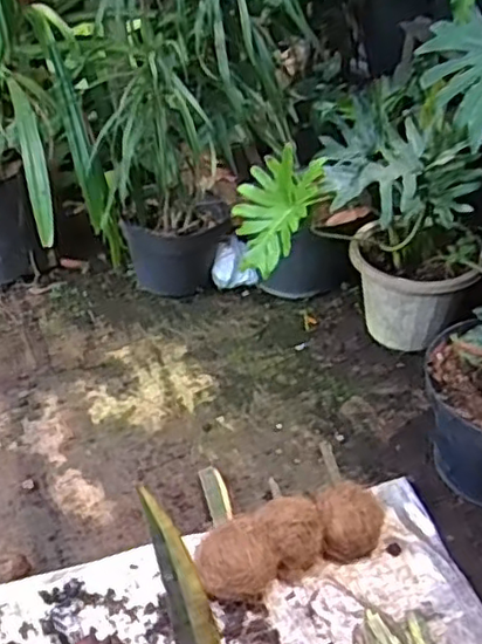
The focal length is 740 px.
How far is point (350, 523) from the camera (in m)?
1.022
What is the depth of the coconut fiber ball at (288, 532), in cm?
104.0
